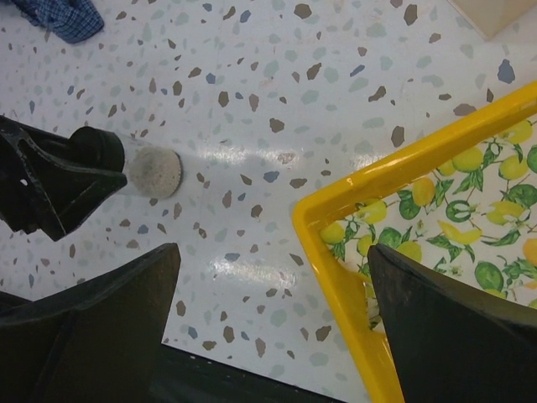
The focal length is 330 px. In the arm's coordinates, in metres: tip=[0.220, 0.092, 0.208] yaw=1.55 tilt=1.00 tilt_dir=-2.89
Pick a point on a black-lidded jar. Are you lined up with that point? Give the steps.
Black-lidded jar: pixel (148, 170)
Where the gripper would land if lowered vertically: (341, 237)
Error right in the image ~ -0.206 m
Error up in the image ~ 0.071 m
Image right, in the arm's axes = (cos(yaw), sin(yaw)) = (cos(1.55), sin(1.55)) = (0.021, 1.000)
Image up, in the arm's axes = (-sin(yaw), cos(yaw)) = (-1.000, 0.021)
Move = error right * image right + error up * image up = -0.206 * (0.021, 1.000) + 0.071 * (-1.000, 0.021) = (-0.075, -0.205) m
Target = tip + move = (0.220, 0.092) + (-0.075, -0.205) = (0.145, -0.113) m
Distance to move = sqrt((-0.075)**2 + (-0.205)**2) = 0.218 m
Lined up (within 0.02 m)? 0.218 >= 0.02, so no
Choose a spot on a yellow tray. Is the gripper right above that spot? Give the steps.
Yellow tray: pixel (394, 168)
Where the gripper would land if lowered vertically: (341, 237)
Error right in the image ~ 0.047 m
Error up in the image ~ 0.055 m
Image right, in the arm's axes = (cos(yaw), sin(yaw)) = (cos(1.55), sin(1.55)) = (0.021, 1.000)
Image up, in the arm's axes = (-sin(yaw), cos(yaw)) = (-1.000, 0.021)
Move = error right * image right + error up * image up = 0.047 * (0.021, 1.000) + 0.055 * (-1.000, 0.021) = (-0.054, 0.048) m
Target = tip + move = (0.220, 0.092) + (-0.054, 0.048) = (0.166, 0.140) m
Distance to move = sqrt((-0.054)**2 + 0.048**2) = 0.072 m
Lined up (within 0.02 m)? 0.072 >= 0.02, so no
